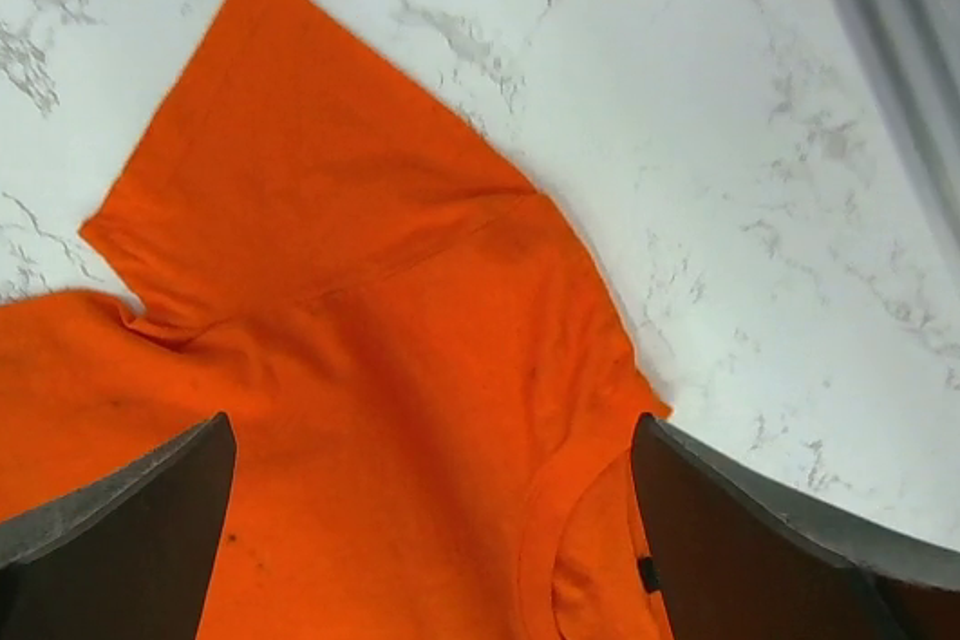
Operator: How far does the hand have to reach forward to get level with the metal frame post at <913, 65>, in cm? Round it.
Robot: Around 23 cm
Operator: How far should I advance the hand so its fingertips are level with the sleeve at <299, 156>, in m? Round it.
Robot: Around 0.21 m
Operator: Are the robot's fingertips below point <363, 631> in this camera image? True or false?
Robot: False
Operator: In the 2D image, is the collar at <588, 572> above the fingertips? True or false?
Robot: False
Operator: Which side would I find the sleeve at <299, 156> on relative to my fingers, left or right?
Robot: Left
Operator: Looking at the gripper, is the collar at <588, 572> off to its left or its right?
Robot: Right
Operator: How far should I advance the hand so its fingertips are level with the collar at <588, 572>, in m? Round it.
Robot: Around 0.05 m
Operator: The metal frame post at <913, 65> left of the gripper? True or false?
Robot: False
